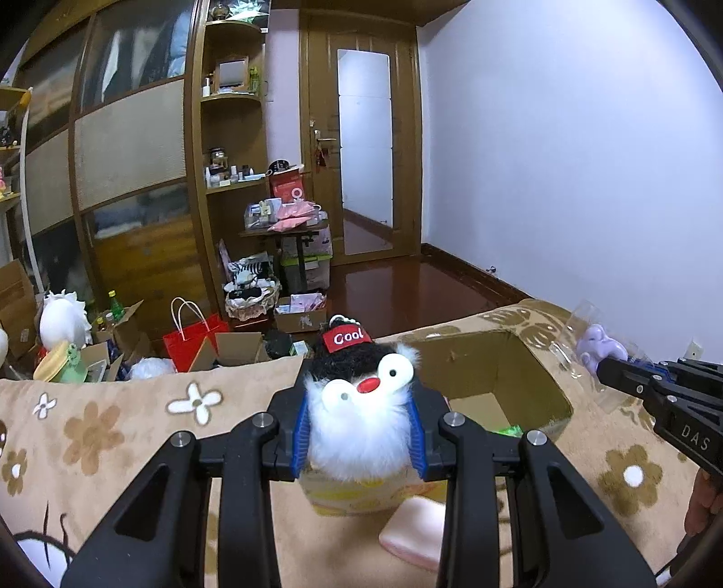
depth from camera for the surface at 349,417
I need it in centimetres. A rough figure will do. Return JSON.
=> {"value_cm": 9}
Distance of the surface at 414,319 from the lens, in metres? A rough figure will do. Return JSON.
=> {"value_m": 1.43}
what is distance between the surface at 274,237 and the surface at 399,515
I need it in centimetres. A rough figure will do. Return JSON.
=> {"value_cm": 147}
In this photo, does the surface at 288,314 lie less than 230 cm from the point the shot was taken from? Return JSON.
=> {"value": true}
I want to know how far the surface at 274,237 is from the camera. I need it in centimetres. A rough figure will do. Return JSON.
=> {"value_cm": 147}
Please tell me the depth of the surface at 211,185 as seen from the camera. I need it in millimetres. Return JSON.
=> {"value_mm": 1042}
